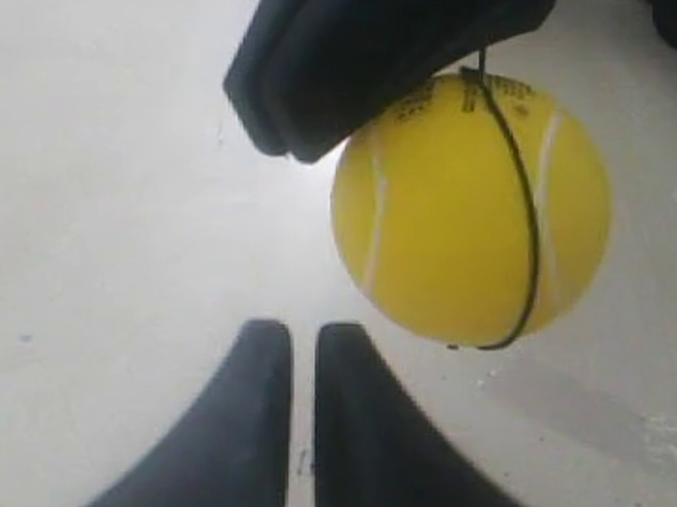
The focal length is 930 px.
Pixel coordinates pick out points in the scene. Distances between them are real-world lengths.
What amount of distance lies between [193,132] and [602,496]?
289 millimetres

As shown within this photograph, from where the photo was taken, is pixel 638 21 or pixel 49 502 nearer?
pixel 49 502

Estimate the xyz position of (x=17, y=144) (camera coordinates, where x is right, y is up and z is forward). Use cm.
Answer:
(-16.9, 5.8, 48.5)

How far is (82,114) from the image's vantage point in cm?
51.7

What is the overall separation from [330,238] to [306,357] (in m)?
0.334

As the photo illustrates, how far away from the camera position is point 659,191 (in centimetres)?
51.1

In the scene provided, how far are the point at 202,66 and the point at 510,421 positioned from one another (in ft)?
1.059

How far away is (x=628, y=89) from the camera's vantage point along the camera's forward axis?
2.011 feet

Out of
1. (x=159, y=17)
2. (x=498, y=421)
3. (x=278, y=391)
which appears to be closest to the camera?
(x=278, y=391)

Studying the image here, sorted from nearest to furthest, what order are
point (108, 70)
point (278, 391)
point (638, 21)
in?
1. point (278, 391)
2. point (108, 70)
3. point (638, 21)

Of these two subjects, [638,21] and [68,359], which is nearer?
[68,359]

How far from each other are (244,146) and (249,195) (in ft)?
0.162

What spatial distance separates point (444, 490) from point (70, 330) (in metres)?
0.319

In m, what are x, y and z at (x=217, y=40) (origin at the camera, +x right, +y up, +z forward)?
(-0.081, 0.144, 0.614)

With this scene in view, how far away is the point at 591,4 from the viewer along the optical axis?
0.739m

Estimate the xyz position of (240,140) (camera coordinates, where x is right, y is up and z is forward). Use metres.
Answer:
(-0.055, 0.063, 0.511)

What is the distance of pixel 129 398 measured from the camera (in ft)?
1.145

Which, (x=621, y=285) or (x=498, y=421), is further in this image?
(x=621, y=285)

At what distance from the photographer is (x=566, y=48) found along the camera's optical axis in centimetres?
66.3

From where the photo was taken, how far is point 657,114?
0.588 m

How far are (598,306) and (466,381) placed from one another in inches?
3.38

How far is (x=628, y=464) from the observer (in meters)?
0.349

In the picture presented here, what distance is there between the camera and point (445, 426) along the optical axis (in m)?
0.354
